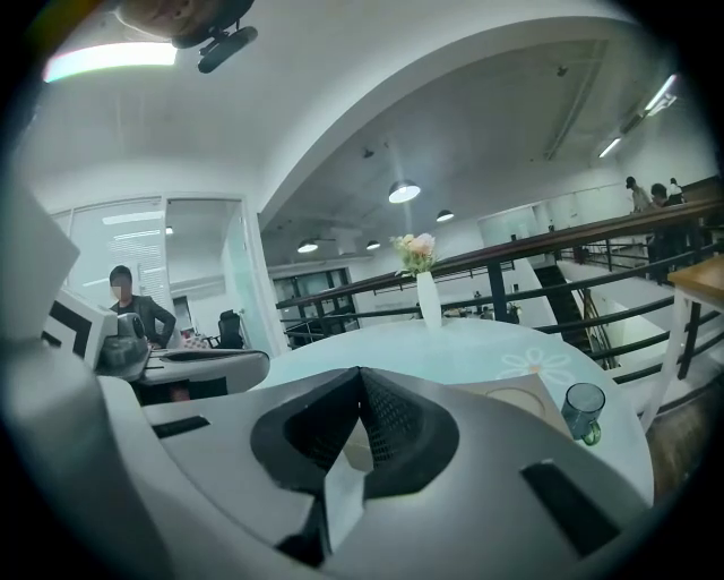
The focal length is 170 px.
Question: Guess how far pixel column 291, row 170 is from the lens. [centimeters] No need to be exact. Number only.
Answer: 130

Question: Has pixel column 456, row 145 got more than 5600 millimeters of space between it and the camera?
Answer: No

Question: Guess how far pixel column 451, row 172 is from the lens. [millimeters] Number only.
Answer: 3467

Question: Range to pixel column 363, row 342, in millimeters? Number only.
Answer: 642

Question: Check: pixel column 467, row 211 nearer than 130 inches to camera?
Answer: No

